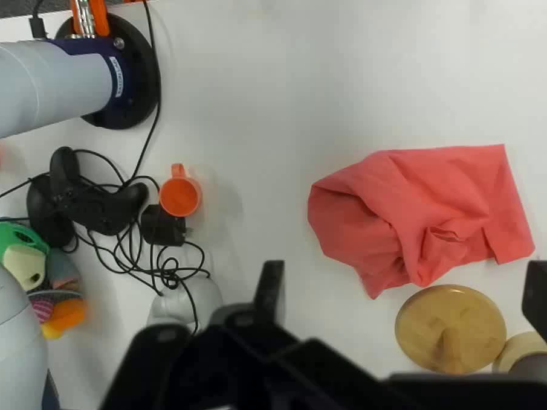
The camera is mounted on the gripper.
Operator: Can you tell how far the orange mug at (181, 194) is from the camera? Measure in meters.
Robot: 0.665 meters.
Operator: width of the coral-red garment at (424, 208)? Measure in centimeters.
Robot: 17.4 centimeters.
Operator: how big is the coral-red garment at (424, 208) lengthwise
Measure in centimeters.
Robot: 26.6 centimeters.
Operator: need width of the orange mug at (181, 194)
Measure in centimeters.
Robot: 6.0 centimeters.
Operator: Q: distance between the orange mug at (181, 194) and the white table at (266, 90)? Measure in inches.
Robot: 7.9 inches.
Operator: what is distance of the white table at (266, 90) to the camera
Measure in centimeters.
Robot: 61.0 centimeters.
